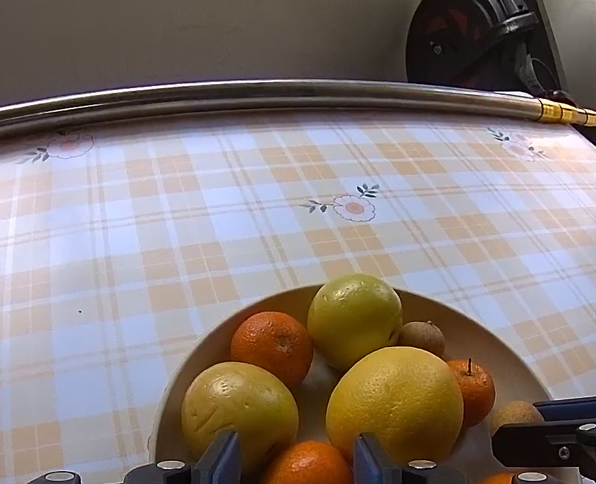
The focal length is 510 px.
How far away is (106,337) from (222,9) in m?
1.297

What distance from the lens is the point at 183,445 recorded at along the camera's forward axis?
0.620ft

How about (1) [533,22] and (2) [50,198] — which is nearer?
(2) [50,198]

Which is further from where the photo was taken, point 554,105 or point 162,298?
point 554,105

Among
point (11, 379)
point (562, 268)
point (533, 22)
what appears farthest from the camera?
point (533, 22)

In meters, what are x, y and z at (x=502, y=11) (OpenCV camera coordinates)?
(0.498, -0.589, 1.100)

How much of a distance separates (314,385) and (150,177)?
0.655 ft

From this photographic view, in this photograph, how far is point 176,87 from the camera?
416mm

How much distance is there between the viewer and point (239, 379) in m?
0.191

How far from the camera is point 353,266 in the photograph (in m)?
0.318

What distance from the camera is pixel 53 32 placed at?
1.177 meters

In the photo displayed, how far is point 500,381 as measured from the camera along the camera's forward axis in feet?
0.810

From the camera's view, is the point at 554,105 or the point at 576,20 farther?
the point at 576,20

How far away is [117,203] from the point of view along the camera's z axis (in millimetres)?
331

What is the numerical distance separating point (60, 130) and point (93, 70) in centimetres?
106.2

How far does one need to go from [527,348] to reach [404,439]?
0.155m

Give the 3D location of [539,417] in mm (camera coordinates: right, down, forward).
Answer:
(107, 74, 196)

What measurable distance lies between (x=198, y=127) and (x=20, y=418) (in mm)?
282

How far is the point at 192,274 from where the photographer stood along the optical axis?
11.46 inches

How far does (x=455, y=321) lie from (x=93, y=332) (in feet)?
0.632

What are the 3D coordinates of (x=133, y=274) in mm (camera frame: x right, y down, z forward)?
(-95, 17, 284)

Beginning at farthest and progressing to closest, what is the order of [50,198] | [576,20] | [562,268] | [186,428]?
1. [576,20]
2. [562,268]
3. [50,198]
4. [186,428]

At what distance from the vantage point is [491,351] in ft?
0.830
